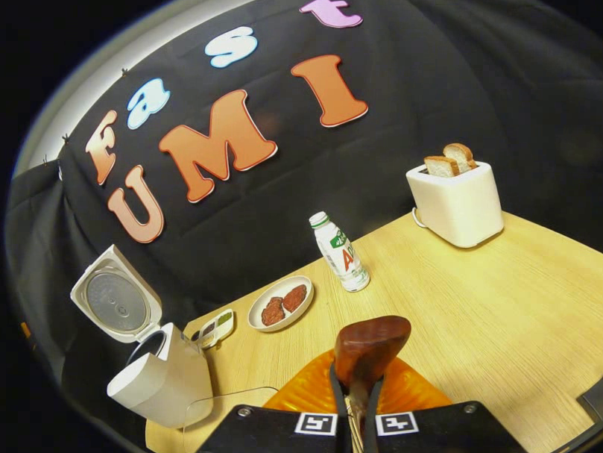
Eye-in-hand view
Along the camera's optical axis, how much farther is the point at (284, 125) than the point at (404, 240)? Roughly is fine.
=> 12 centimetres farther.
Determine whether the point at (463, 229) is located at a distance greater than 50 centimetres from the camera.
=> nope
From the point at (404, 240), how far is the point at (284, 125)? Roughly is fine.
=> Somewhere around 51 centimetres.
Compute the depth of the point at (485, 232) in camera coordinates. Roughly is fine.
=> 34 centimetres from the camera.
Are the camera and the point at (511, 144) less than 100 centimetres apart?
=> yep
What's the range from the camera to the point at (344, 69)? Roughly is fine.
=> Looks like 59 centimetres.
